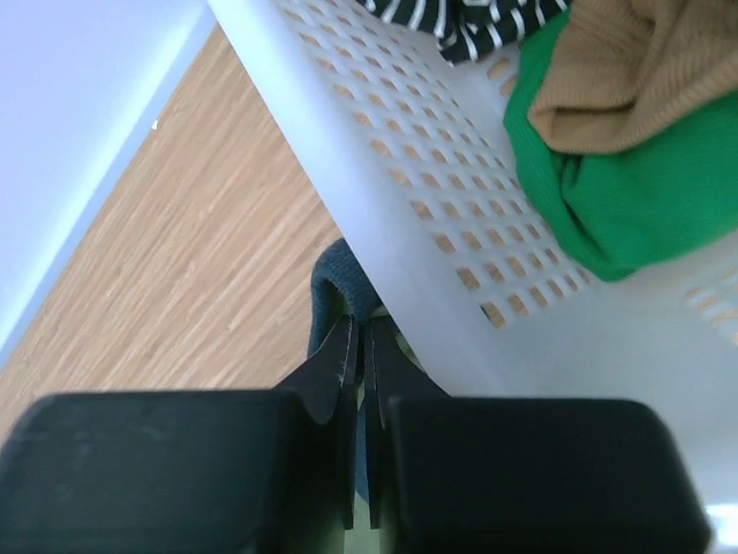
The spot at pixel (265, 286) nearer to the lens than the spot at pixel (626, 185)?
=> No
What depth does the camera see the spot at pixel (640, 470) at (centimetres)? Leave out the unit.
=> 3.1
Give the depth of the spot at pixel (579, 293) relative to the camera. I need it in centimetres. Leave out the unit.
=> 15.2
Could you figure out which of the spot at pixel (183, 21) and the spot at pixel (345, 119) is farther away?
=> spot at pixel (183, 21)
Could you estimate how far the spot at pixel (388, 42) is from the camera (centimetres)? Leave out the unit.
=> 16.5
